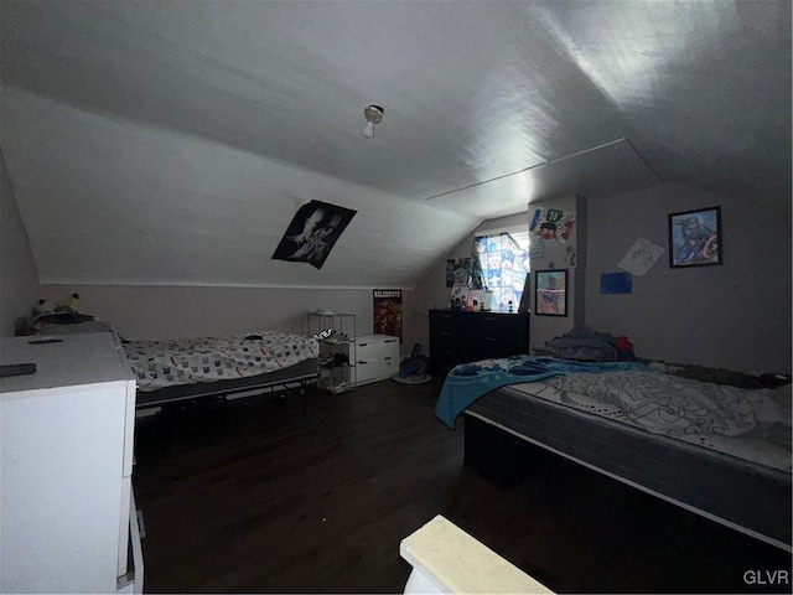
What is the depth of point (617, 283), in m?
3.29
